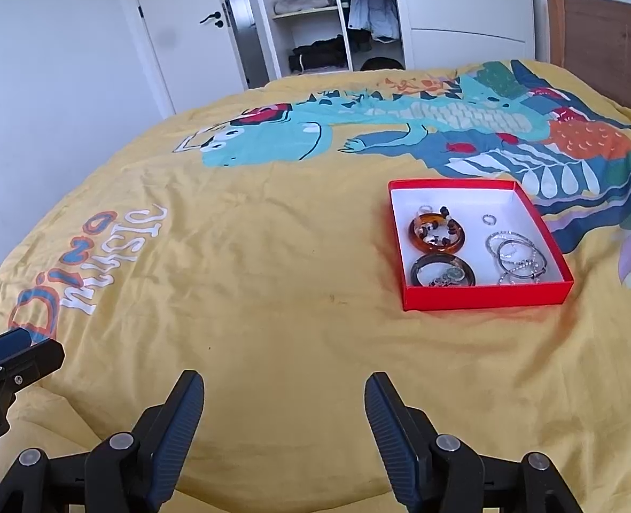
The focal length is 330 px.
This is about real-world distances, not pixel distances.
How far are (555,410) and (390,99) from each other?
0.90m

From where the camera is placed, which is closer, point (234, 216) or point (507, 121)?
point (234, 216)

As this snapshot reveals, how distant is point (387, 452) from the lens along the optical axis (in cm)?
8.1

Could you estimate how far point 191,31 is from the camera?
1689mm

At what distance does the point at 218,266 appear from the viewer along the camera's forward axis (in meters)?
0.43

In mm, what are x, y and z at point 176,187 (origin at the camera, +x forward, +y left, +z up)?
(644, 289, 152)

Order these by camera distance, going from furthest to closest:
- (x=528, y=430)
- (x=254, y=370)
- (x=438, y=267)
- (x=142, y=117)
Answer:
1. (x=142, y=117)
2. (x=438, y=267)
3. (x=254, y=370)
4. (x=528, y=430)

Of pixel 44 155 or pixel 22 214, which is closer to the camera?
pixel 22 214

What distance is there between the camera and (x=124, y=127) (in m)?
1.93

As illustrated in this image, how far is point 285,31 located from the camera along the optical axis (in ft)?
5.25

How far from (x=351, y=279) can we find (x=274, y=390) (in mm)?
154

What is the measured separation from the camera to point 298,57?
163.7cm

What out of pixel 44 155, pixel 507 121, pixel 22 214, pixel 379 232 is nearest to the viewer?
pixel 379 232

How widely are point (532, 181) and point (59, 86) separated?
7.337ft

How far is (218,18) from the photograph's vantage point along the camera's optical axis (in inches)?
61.27

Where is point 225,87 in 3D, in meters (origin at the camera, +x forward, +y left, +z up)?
(1.914, 0.561, 1.131)

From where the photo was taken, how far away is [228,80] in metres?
1.86

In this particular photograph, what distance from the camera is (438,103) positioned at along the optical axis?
81.7cm

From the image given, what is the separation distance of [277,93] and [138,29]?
5.842 ft

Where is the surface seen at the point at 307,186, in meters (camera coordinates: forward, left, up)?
(0.555, 0.012, 0.119)

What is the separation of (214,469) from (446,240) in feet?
1.19

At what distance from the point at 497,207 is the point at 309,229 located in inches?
11.31

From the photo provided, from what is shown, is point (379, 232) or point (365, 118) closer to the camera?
point (379, 232)
